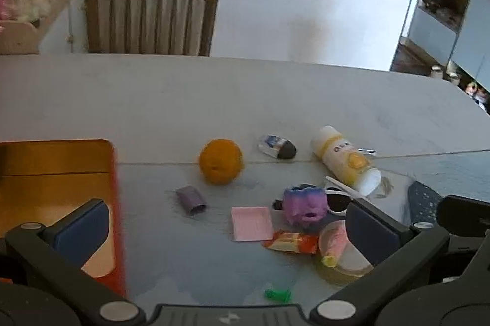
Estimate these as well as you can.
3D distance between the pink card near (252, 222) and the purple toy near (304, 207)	0.060 m
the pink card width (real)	0.043 m
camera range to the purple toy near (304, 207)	0.383 m
